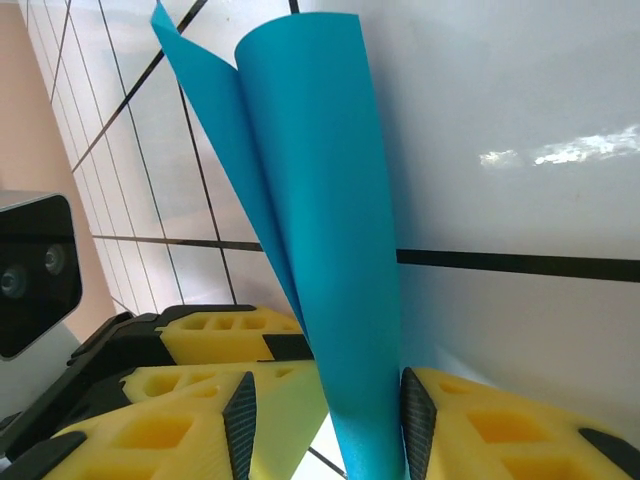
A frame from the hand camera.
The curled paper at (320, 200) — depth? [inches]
Around 3.3 in
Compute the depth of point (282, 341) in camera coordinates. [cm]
Around 14.6 cm
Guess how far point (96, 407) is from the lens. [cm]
Around 11.7 cm
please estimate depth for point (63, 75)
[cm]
Around 43.6 cm
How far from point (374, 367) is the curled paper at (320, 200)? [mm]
Around 43 mm
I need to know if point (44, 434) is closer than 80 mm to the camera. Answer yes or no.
No
